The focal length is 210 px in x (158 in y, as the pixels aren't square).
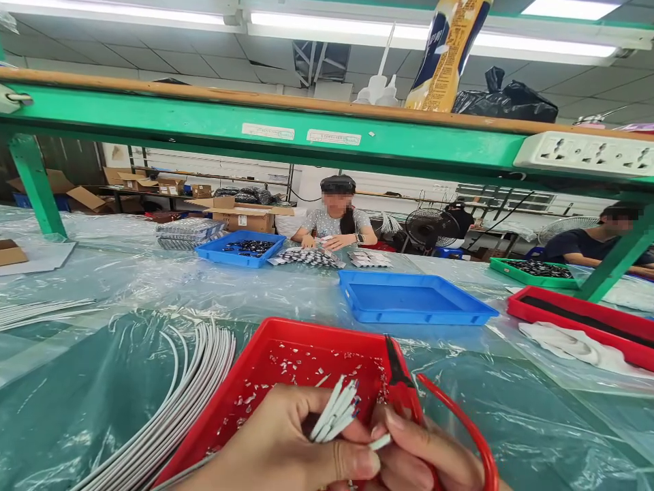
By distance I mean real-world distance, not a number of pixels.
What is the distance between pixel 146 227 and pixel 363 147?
3.820 feet

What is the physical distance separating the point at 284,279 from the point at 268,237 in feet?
1.44

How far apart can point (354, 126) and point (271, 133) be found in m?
0.12

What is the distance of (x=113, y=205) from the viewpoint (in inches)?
114.03

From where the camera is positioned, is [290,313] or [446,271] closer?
[290,313]

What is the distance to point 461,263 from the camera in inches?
46.13

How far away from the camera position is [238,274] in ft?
2.23

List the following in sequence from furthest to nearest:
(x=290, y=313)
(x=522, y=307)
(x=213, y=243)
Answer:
(x=213, y=243) → (x=522, y=307) → (x=290, y=313)

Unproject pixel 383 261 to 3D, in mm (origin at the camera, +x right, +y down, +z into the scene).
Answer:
(251, 93, 979)

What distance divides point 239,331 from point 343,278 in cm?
35.5

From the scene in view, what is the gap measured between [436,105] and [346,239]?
578 mm

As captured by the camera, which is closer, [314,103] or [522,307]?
[314,103]

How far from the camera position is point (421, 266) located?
1.00 metres

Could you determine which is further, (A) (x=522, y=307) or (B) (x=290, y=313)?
(A) (x=522, y=307)

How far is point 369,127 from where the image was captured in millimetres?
295

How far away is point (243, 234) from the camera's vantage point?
1.02m

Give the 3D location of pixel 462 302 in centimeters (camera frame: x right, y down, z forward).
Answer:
(40.5, 22.7, 67.0)

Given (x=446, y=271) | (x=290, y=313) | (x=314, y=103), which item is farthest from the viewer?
(x=446, y=271)

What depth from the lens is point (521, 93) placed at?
1.124ft

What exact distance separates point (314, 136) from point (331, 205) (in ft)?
2.85

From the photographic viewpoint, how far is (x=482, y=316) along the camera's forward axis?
0.56m

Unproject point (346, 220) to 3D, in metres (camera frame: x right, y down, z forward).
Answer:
(0.109, -0.189, 1.236)

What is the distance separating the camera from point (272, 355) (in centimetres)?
37.2
